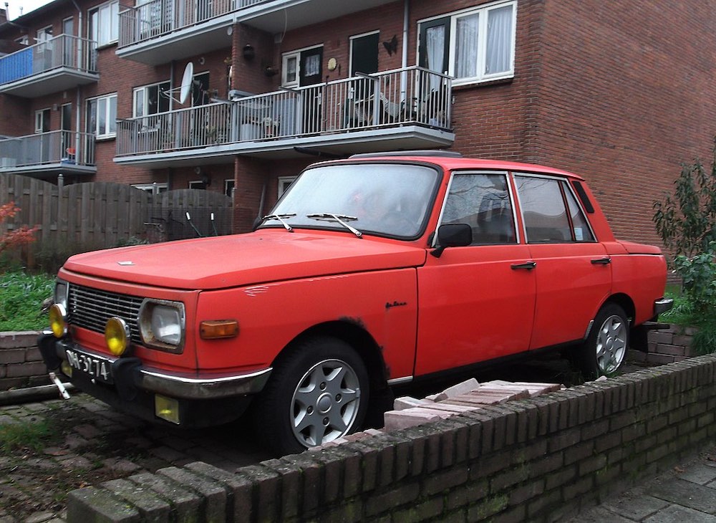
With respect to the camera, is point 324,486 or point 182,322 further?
point 182,322

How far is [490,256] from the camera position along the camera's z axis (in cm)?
449

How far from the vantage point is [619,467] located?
3.53m

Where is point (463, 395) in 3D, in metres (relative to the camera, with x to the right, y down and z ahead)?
(0.59, 0.75, 3.63)

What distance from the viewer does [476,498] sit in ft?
8.98

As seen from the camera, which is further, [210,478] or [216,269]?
[216,269]

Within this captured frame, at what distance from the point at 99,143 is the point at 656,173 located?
18.3 meters

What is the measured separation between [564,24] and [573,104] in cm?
152

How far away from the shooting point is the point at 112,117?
23094 millimetres

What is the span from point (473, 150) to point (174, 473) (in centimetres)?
1151

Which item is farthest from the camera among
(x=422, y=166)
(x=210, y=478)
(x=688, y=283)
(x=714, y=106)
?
(x=714, y=106)

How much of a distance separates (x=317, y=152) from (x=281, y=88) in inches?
73.7

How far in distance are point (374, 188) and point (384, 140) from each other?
8.57 metres

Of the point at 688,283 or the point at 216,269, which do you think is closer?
the point at 216,269

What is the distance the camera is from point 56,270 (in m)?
10.4

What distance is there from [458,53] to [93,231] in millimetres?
7898

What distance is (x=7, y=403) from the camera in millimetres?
4609

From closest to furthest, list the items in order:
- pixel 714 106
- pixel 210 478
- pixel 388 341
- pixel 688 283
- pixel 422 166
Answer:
pixel 210 478, pixel 388 341, pixel 422 166, pixel 688 283, pixel 714 106

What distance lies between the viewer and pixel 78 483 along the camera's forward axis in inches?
127

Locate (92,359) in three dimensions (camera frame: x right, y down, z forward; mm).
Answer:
(-1403, 517, 3453)

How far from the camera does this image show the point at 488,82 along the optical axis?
12.6 m

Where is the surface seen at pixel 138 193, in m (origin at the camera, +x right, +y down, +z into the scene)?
(-4.36, -1.36, 12.98)

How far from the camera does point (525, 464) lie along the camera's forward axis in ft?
9.74
